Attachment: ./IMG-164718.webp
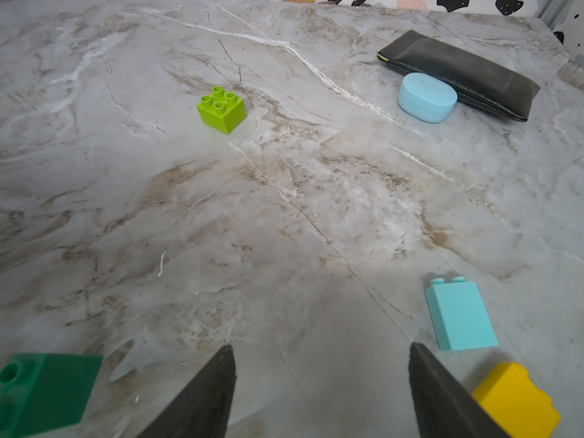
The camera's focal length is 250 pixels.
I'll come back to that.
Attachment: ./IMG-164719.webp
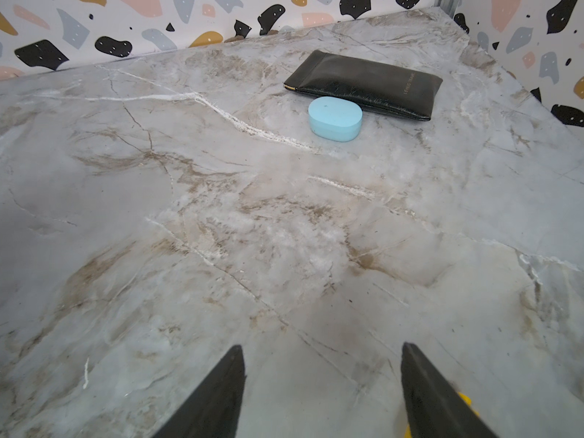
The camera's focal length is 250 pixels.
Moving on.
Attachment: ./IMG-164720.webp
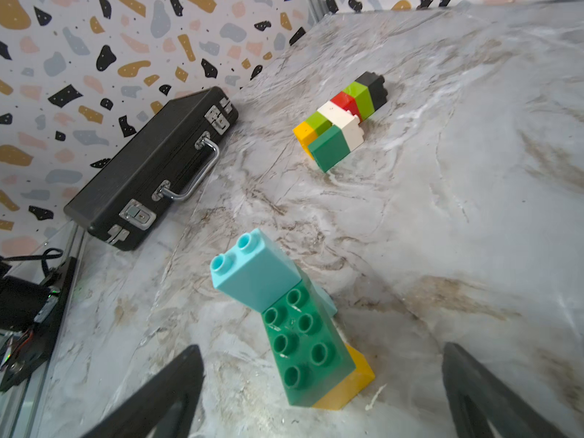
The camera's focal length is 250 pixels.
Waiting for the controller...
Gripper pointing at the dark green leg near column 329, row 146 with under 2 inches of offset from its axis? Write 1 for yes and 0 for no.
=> 1
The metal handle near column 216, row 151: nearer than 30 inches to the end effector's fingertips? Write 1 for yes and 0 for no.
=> 1
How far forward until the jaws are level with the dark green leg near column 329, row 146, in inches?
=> 8.3 inches
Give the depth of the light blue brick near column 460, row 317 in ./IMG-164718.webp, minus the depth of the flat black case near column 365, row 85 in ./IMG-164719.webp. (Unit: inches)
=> -4.7 inches
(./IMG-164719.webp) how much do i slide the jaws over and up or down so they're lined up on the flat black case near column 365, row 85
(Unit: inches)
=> right 1.8 inches, then up 3.5 inches
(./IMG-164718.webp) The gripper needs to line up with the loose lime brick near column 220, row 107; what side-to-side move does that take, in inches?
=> left 3.8 inches
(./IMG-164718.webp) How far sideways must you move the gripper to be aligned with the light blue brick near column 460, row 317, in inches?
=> right 3.5 inches
